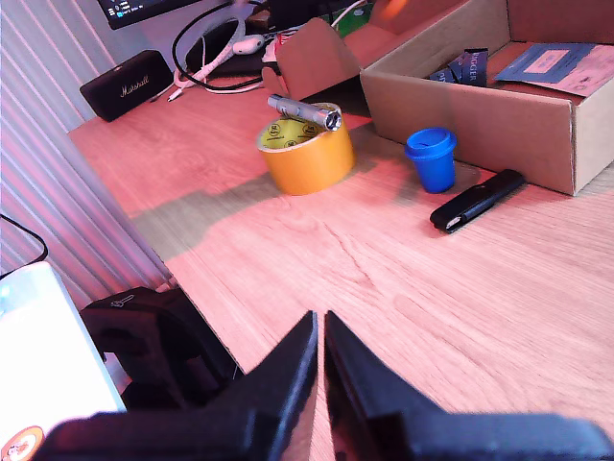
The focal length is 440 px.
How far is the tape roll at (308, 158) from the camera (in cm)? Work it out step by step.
Physical size ≈ 7.9 cm
Edges: (267, 165), (349, 137)
Apparent size = √((349 - 267)² + (165 - 137)²) = 87 px
Depth = focal length · physical size / apparent size = 440 · 7.9 / 87 = 40.0 cm
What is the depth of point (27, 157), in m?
1.014
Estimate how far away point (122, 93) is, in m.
0.894
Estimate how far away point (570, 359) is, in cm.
21.1
